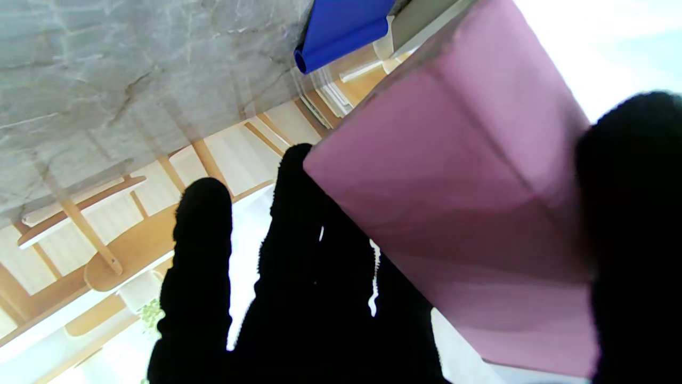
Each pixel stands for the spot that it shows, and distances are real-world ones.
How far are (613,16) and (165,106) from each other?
65.39 inches

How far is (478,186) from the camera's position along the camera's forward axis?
0.208 ft

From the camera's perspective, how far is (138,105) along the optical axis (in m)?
0.231

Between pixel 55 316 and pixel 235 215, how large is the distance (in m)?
0.230

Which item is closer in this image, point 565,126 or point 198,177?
point 565,126

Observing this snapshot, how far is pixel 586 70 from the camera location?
3.944ft

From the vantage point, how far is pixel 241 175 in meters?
0.458

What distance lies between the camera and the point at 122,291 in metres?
0.355

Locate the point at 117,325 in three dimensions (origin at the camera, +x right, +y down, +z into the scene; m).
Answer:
(-0.259, 0.157, 0.344)

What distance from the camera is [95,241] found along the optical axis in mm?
365

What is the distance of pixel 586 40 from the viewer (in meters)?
1.211

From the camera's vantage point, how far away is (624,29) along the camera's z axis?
1142 mm

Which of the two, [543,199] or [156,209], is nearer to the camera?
[543,199]

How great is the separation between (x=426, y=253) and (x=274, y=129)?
46.0cm

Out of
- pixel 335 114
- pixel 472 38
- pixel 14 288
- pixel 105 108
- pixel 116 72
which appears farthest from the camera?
pixel 335 114

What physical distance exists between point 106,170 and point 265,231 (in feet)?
0.685

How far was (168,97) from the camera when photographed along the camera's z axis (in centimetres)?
24.7

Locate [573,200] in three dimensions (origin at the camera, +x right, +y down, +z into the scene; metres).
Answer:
(0.050, 0.001, 0.060)

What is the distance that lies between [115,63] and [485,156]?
0.203m

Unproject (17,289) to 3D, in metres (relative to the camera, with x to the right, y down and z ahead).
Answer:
(-0.361, 0.109, 0.324)

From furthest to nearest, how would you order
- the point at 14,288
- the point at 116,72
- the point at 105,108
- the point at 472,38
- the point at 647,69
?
the point at 647,69, the point at 14,288, the point at 105,108, the point at 116,72, the point at 472,38

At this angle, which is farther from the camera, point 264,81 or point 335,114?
point 335,114
